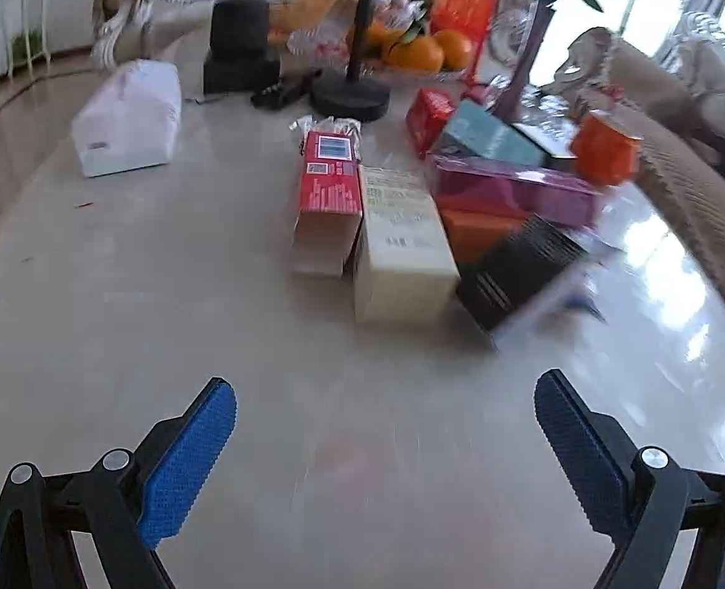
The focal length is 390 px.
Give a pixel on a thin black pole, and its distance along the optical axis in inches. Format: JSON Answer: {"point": [350, 94], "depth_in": 16.2}
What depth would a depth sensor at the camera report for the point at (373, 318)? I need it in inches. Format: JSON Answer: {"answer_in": 8.4}
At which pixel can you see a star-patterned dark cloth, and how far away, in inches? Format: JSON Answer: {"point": null, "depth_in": null}
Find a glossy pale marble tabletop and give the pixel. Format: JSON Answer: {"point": [134, 310]}
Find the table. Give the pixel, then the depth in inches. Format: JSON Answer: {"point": [72, 348], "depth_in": 6.7}
